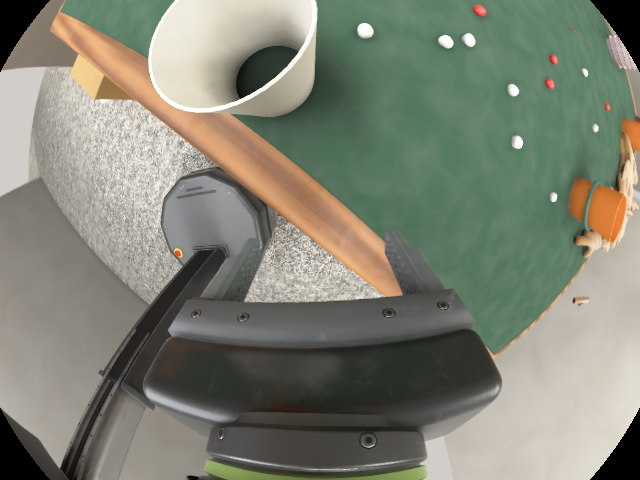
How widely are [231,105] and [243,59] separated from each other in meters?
0.156

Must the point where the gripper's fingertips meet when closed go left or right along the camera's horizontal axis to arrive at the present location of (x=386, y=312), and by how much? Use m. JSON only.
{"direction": "right", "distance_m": 0.021}

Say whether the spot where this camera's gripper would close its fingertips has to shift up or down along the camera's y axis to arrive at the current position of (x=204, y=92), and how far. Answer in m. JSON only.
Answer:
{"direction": "up", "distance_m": 0.122}

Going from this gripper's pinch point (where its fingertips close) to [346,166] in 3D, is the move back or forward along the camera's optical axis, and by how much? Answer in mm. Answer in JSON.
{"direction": "forward", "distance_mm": 66}

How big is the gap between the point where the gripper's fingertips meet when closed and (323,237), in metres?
0.114

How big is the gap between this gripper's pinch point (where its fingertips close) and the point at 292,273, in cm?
106.9

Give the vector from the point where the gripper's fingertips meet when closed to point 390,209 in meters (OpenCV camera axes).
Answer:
(0.083, -0.041, 0.087)

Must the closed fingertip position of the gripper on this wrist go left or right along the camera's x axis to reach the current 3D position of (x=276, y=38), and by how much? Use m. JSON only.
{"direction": "left", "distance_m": 0.045}

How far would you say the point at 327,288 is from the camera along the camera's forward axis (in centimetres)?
124.8

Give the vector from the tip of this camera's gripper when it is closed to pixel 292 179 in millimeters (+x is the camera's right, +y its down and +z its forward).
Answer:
(-33, -75, 81)

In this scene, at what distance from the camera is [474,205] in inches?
9.55

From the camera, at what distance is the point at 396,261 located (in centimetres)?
13.3

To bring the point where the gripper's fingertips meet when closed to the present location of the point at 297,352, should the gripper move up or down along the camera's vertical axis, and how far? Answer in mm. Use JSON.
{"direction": "down", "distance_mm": 28}

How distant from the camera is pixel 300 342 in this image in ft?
0.197

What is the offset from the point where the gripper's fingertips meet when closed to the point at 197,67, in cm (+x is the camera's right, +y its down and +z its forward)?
(-10.0, -14.4, -4.7)

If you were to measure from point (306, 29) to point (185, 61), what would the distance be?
0.306 feet

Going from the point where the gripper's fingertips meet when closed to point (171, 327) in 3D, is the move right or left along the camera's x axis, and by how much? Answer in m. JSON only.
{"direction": "left", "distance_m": 0.057}

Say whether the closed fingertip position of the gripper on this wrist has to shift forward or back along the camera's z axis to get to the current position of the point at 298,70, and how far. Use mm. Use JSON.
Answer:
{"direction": "back", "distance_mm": 69}

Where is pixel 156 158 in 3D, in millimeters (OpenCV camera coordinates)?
(-899, -448, 902)
